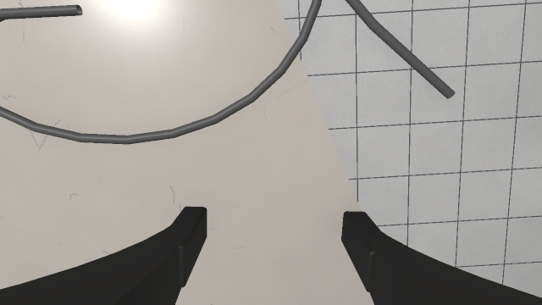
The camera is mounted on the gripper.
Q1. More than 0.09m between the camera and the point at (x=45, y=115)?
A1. Yes

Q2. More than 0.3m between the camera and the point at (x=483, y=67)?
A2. No

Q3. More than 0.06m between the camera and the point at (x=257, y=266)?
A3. Yes

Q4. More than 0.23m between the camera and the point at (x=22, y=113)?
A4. No

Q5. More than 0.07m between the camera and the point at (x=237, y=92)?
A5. Yes

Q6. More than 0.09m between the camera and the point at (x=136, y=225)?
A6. Yes

